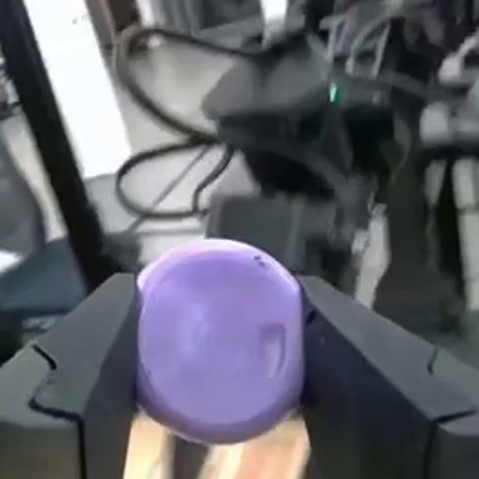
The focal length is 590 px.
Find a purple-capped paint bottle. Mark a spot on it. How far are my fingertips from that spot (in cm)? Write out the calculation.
Where the fingertips would meet: pixel (217, 298), depth ≈ 10.9 cm
Purple-capped paint bottle: pixel (218, 336), depth ≈ 9.2 cm
Forward = object depth − fingertip depth = 9.2 − 10.9 = -1.7 cm
Right of the fingertips ≈ -0.1 cm
Down from the fingertips ≈ 0.3 cm
Straight-line distance = √(forward² + right² + down²) = √((-1.7)² + (-0.1)² + 0.3²) = 1.7 cm
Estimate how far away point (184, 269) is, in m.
0.095
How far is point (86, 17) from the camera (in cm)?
429.9
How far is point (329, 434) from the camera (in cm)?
8.4
